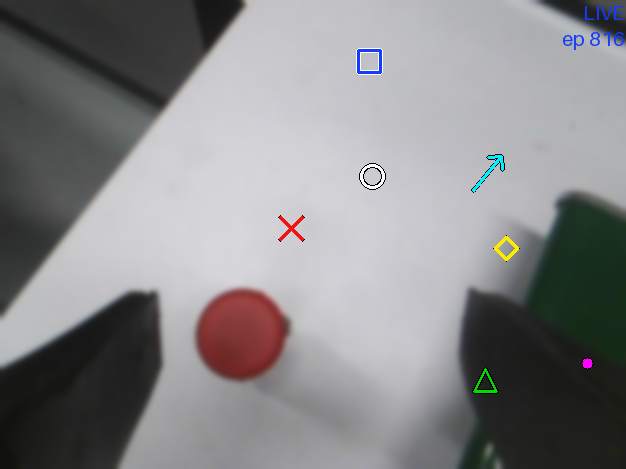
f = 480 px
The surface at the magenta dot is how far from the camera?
7.7 centimeters
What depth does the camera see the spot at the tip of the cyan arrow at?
32.6 centimeters
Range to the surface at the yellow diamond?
30.4 centimeters
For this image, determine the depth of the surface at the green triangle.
10.1 centimeters
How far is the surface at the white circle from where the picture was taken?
31.5 centimeters
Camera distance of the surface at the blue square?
34.3 centimeters
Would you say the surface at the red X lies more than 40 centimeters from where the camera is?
no
